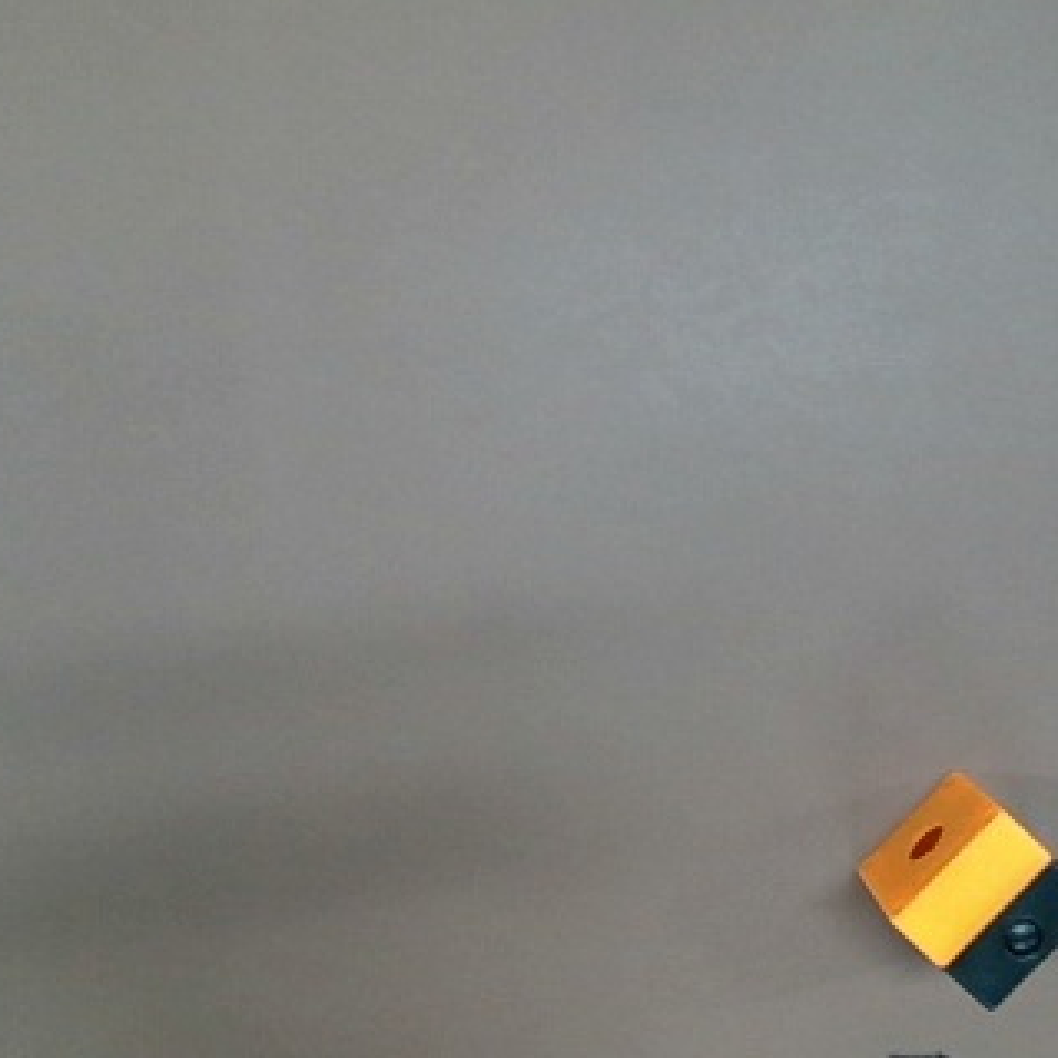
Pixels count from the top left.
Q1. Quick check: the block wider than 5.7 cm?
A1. Yes.

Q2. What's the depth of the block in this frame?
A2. 57 cm.

